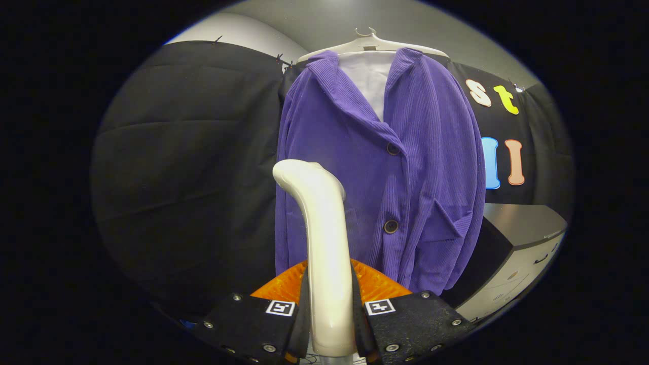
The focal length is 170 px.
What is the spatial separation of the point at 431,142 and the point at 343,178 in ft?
0.474

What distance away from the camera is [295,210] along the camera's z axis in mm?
289

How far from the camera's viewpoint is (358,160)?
0.795 feet

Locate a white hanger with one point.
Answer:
(371, 44)

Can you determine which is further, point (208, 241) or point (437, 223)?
point (208, 241)

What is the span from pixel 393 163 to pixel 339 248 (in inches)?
6.25

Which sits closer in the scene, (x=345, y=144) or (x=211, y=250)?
(x=345, y=144)

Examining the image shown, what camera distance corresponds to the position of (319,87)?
0.227m

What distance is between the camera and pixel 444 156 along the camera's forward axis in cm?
19.6

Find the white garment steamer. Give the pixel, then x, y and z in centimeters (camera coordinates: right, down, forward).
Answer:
[324, 238], at (-0.3, 4.2, 11.8)

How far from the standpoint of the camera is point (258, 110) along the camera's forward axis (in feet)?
2.556

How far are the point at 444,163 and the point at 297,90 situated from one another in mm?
303

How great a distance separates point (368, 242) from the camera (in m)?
0.236

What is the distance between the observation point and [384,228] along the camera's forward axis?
0.215 meters

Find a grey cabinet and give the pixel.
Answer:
[527, 238]

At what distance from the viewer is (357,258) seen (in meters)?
0.246

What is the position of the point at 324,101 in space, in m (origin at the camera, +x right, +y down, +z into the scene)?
(-0.008, -0.160, 0.232)

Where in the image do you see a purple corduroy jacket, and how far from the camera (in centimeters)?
(405, 167), 20.4 centimeters

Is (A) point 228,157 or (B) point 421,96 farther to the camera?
(A) point 228,157

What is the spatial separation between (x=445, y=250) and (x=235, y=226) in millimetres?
827

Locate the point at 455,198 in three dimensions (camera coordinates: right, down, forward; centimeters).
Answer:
(18.6, 1.6, 19.5)
